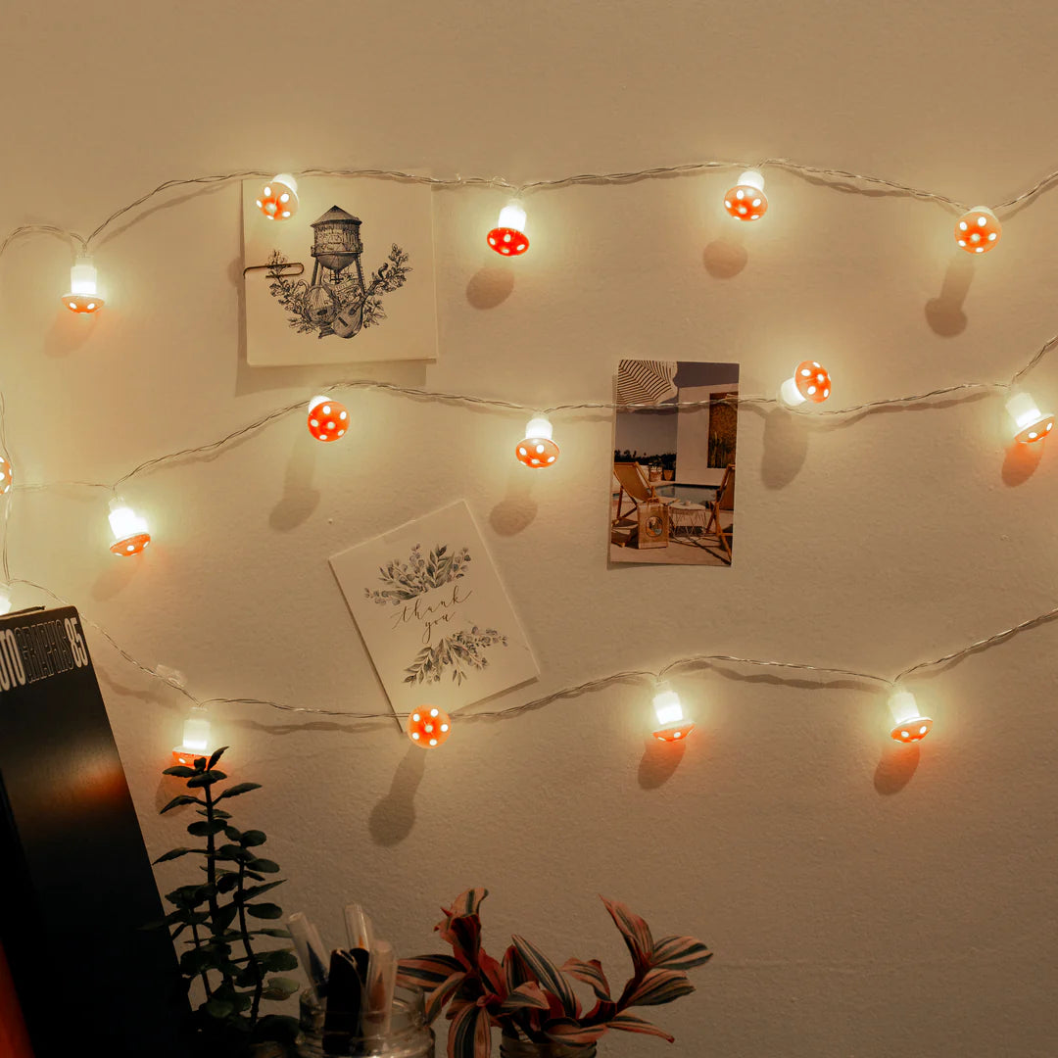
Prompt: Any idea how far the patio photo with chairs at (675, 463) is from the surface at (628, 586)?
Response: about 9.6 cm

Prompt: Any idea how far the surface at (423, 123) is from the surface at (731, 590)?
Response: about 41.2 cm

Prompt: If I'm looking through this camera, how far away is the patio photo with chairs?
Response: about 102.2 cm

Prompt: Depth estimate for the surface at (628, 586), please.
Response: about 102.4 cm

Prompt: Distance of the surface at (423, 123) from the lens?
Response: about 102.6 cm

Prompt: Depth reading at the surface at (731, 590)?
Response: about 102.3 cm

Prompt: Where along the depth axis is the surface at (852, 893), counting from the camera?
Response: about 101.3 cm

